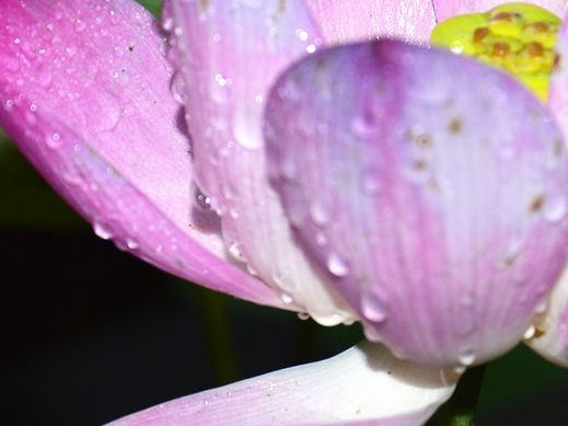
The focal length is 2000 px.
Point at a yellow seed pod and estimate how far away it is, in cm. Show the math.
Pixel: (506, 41)
Endpoints: (436, 26), (554, 53)
Apparent size = √((554 − 436)² + (53 − 26)²) = 121 px
True size ≈ 2.7 cm
Depth = focal length × true size / apparent size = 2000 × 2.7 / 121 = 44.6 cm
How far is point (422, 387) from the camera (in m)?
0.424
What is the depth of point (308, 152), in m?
0.384
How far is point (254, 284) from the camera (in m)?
0.428
